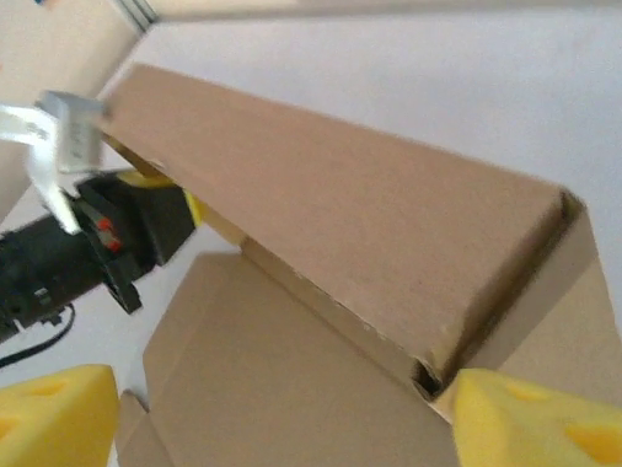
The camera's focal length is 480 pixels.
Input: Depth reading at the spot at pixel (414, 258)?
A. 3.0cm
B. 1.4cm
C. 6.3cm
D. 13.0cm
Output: D
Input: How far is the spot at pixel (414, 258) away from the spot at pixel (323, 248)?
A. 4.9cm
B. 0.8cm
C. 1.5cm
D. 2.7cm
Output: D
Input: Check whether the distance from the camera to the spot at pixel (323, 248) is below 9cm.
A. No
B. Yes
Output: A
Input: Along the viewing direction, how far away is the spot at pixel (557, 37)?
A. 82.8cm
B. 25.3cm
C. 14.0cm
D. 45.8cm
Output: D
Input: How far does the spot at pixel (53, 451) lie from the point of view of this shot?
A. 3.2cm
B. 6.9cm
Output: B
